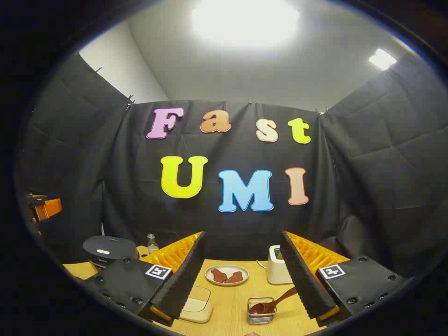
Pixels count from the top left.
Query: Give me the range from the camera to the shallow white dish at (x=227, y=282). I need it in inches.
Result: around 18.3 inches
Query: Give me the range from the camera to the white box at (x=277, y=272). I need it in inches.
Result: around 16.0 inches
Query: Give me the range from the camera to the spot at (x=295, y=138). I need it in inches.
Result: around 44.1 inches
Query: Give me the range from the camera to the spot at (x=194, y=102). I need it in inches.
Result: around 49.3 inches
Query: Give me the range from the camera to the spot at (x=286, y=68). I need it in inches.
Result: around 67.3 inches
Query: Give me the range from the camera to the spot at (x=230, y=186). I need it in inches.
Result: around 39.0 inches
